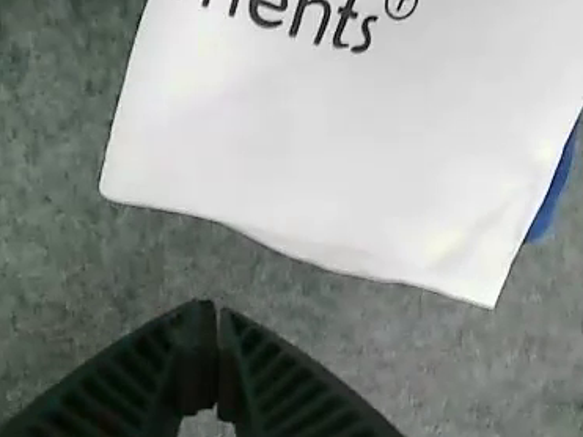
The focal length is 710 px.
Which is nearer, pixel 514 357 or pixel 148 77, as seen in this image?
pixel 148 77

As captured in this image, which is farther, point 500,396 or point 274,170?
point 500,396

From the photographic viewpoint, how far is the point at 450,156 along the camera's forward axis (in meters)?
0.23

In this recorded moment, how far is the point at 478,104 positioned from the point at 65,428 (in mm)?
175

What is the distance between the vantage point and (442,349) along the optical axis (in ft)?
0.96

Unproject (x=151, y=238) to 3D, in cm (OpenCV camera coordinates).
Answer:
(-5.1, 0.7, 25.8)

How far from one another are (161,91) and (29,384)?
0.12 metres

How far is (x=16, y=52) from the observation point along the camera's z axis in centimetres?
23.6

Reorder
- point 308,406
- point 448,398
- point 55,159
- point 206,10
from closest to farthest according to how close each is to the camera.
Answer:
point 308,406, point 206,10, point 55,159, point 448,398

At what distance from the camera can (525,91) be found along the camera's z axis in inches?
9.05

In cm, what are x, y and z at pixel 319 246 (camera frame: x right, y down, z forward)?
(0.9, 0.9, 23.1)

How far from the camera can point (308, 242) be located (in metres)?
0.23

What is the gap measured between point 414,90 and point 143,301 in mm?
123

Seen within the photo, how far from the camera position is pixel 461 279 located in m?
0.24

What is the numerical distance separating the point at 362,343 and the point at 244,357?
173mm

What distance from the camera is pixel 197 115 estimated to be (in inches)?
8.52

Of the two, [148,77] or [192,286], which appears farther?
[192,286]

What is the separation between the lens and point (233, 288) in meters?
0.27

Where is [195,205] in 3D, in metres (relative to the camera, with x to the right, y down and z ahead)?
(-0.030, -0.004, 0.224)

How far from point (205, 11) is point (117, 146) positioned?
0.162 ft

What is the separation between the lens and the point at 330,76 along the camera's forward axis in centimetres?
22.4

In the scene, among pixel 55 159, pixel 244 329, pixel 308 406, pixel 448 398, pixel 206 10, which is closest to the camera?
pixel 308 406

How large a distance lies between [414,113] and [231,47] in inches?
2.47
